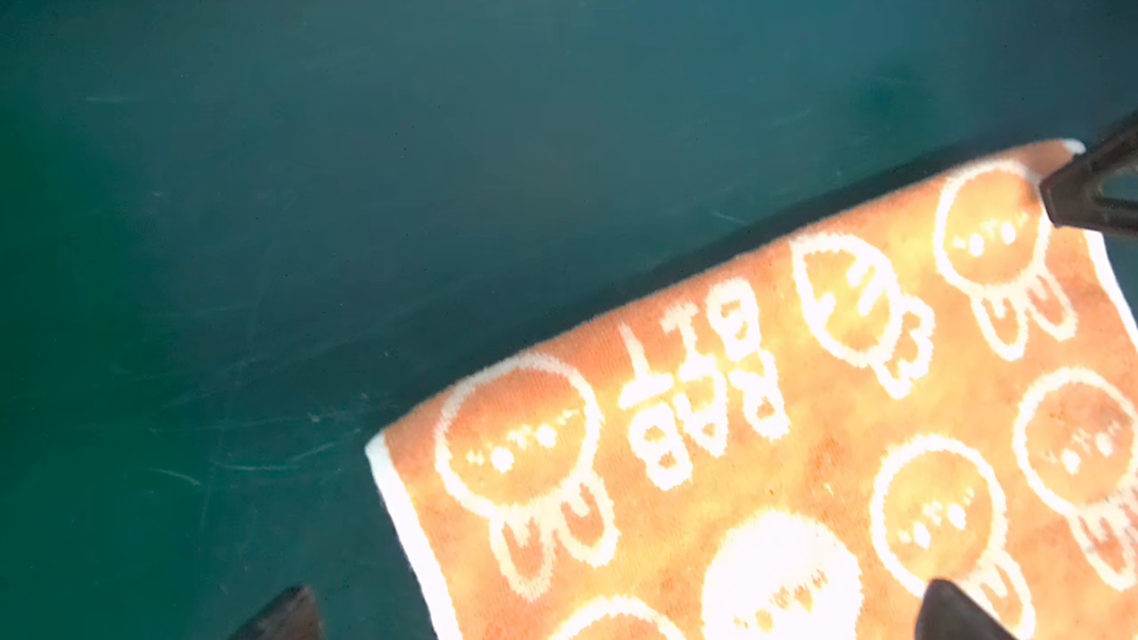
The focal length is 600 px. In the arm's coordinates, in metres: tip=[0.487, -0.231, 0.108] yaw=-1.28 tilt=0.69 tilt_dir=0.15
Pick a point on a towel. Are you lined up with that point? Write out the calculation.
Towel: at (683, 505)
Spot straight below the gripper: (579, 489)
Offset right in the image ≈ 0.032 m
Offset up in the image ≈ -0.005 m
Image right, in the arm's axes = (cos(yaw), sin(yaw)) = (cos(-1.28), sin(-1.28)) = (0.287, -0.958)
Image up, in the arm's axes = (-sin(yaw), cos(yaw)) = (0.958, 0.287)
Move = offset right × image right + offset up × image up = 0.032 × (0.287, -0.958) + (-0.005) × (0.958, 0.287) = (0.004, -0.032) m
New position = tip + move = (0.487, -0.231) + (0.004, -0.032) = (0.491, -0.263) m
Length of the move = √(0.004² + (-0.032)²) = 0.032 m
Lined up (within 0.02 m)? 0.032 ≥ 0.02, so no
